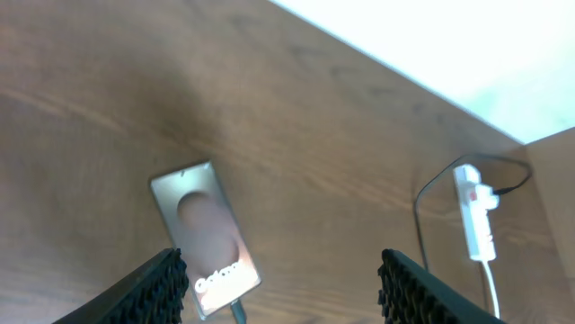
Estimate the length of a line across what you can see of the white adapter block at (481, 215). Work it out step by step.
Actual size ~ 20.5 cm
Endpoints: (472, 165), (490, 260)
Apparent size = sqrt((490 - 472)**2 + (260 - 165)**2) = 97 px
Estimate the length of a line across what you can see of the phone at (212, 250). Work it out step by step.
Actual size ~ 16.1 cm
Endpoints: (182, 170), (232, 302)
Apparent size = sqrt((232 - 182)**2 + (302 - 170)**2) = 141 px
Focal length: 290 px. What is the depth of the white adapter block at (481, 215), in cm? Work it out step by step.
Distance from the camera = focal length * actual size / apparent size = 290 * 20.5 / 97 = 61.3 cm
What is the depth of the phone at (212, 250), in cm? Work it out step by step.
Distance from the camera = focal length * actual size / apparent size = 290 * 16.1 / 141 = 33.1 cm
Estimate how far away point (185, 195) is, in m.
0.337
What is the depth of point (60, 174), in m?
0.291
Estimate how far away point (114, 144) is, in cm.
32.6
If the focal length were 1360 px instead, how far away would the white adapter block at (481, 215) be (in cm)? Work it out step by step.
Distance from the camera = focal length * actual size / apparent size = 1360 * 20.5 / 97 = 287.4 cm
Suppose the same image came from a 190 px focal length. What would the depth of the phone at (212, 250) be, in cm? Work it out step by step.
Distance from the camera = focal length * actual size / apparent size = 190 * 16.1 / 141 = 21.7 cm
